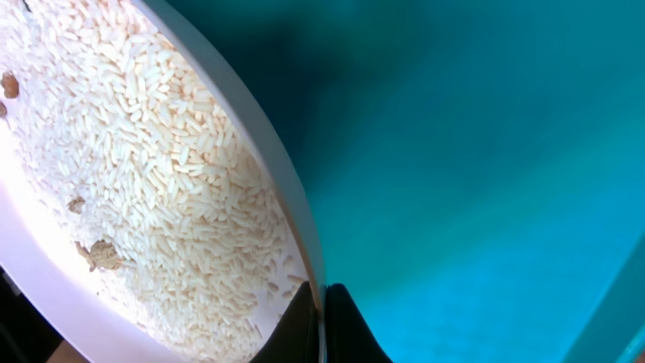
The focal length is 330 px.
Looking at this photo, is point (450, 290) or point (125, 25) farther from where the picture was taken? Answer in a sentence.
Out of point (450, 290) and point (125, 25), the one further from the camera is point (450, 290).

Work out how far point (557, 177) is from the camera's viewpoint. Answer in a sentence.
The estimated depth of point (557, 177) from the camera is 6 inches.

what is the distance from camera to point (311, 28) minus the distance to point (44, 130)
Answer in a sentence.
The distance from the camera to point (311, 28) exceeds that to point (44, 130) by 1 inch.

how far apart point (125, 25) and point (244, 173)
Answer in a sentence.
A string stretched from point (125, 25) to point (244, 173) would measure 2 inches.

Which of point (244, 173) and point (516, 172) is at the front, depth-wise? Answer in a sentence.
Measured from the camera, the closer of point (244, 173) and point (516, 172) is point (244, 173).

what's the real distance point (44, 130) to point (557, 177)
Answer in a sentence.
Taking depth into account, point (44, 130) and point (557, 177) are 8 inches apart.

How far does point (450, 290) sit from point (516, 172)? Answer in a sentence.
As the crow flies, point (516, 172) to point (450, 290) is 3 inches.

